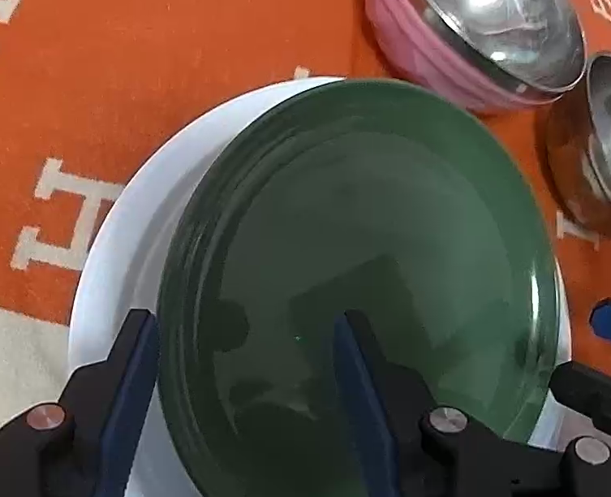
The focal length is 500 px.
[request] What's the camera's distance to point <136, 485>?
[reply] 0.14 metres.
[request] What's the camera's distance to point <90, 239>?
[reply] 0.17 metres.
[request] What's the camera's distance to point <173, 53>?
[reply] 0.19 metres.
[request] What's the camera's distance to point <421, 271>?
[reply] 0.17 metres.
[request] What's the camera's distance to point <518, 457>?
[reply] 0.08 metres.
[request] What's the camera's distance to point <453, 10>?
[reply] 0.23 metres.
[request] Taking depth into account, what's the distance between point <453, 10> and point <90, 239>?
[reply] 0.20 metres.
